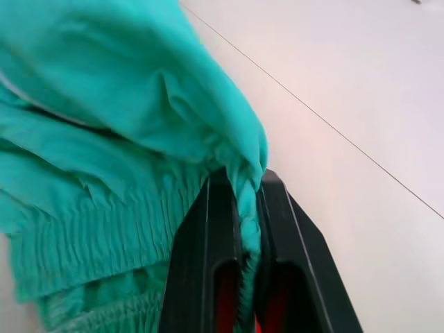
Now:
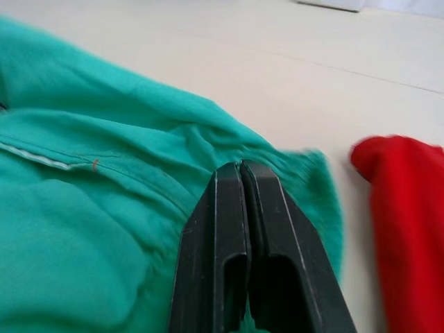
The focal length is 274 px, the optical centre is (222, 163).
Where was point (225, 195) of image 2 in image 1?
on the gripper
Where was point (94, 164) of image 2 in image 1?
out of view
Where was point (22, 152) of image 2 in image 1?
out of view
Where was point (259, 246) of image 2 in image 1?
on the gripper
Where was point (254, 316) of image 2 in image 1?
on the gripper
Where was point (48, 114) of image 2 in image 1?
out of view
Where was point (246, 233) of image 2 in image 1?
on the gripper
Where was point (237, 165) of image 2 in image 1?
on the gripper
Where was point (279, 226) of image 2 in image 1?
on the gripper
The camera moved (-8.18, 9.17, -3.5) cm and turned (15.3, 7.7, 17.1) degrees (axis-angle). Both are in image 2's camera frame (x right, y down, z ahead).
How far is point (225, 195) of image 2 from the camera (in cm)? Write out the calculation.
Same point in image 1: it moves with the camera, so can't triangulate
Estimated depth ≈ 6.9 cm
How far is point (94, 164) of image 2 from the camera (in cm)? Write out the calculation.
Same point in image 1: out of view, so can't triangulate
Estimated depth ≈ 10.8 cm
